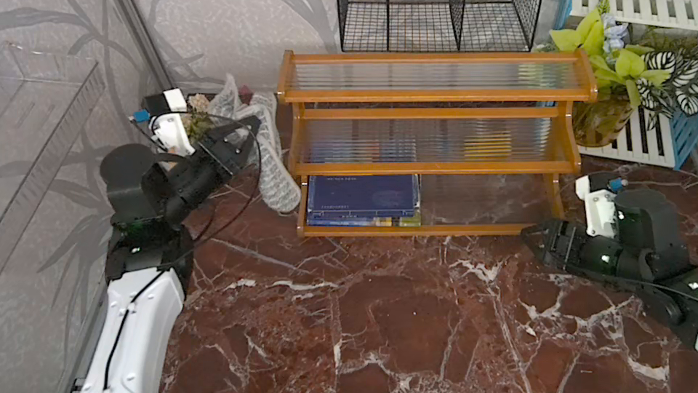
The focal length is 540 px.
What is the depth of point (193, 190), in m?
0.660
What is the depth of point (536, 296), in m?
0.925
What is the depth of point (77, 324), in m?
0.934
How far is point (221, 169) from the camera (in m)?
0.670
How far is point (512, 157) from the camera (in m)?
1.113
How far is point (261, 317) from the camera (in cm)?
89.9
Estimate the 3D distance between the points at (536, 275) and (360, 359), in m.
0.339
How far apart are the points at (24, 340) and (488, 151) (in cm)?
85.8
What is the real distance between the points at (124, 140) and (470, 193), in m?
0.714
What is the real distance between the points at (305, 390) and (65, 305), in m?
0.441
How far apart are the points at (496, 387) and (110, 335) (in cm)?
57.4
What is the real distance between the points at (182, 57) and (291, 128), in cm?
43.0
